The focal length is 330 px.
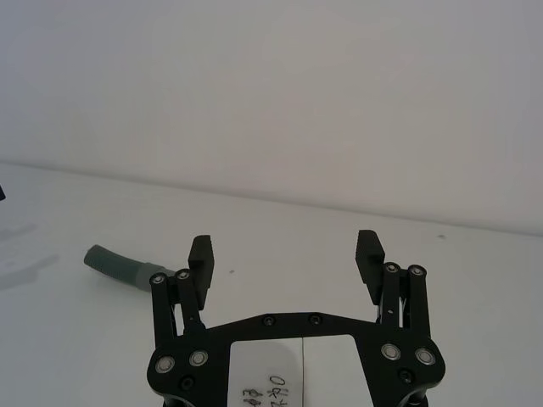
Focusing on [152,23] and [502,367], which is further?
[152,23]

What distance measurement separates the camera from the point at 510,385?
24.3cm

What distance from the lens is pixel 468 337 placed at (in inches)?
10.86

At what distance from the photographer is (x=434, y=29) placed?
0.988 feet

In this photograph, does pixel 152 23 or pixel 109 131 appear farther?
pixel 109 131

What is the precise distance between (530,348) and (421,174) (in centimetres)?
18.8

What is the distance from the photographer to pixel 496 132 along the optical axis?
0.328m

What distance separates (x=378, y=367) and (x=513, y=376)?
22.3 cm

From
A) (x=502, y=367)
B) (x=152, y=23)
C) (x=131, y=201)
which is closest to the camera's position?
(x=502, y=367)

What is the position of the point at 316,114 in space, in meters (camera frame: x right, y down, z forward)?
(0.048, -0.098, 0.370)

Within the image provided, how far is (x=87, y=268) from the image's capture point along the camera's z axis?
342 millimetres

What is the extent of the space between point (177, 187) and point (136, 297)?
0.198 meters

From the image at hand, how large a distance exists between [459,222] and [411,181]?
0.081m

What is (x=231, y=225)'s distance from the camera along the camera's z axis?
1.349 ft

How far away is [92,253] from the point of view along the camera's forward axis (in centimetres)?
32.0

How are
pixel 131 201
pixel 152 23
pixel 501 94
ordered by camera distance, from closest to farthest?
1. pixel 501 94
2. pixel 152 23
3. pixel 131 201

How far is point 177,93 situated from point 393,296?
361mm

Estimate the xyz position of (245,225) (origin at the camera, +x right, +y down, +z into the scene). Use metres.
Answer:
(-0.034, 0.027, 0.412)

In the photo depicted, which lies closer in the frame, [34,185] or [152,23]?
[152,23]

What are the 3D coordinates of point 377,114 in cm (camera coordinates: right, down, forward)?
(10.9, -9.4, 35.0)

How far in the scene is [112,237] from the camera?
38.2 centimetres

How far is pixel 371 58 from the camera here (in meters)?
0.324

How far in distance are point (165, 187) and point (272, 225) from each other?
0.172 meters
